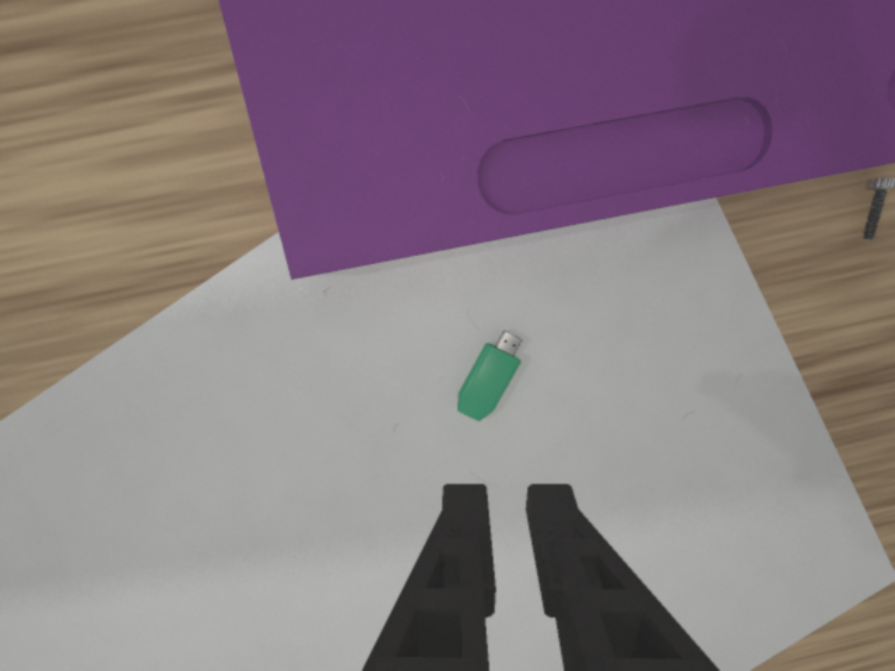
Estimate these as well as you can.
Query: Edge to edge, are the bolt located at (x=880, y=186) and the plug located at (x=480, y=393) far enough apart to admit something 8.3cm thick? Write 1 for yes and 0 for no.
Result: 1
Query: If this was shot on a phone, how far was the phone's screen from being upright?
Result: about 77 deg
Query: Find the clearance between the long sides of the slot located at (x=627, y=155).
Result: about 2.2cm
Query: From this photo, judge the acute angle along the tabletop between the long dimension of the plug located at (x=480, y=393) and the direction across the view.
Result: about 62 deg
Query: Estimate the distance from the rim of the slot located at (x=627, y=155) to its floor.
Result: about 0.4cm
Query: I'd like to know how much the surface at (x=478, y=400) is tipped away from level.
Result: about 2 deg
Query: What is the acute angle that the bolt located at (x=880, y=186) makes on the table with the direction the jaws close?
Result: about 83 deg
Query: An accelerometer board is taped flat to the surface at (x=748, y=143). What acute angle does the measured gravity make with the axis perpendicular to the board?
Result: about 0 deg
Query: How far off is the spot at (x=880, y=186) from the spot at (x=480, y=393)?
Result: about 16.2cm
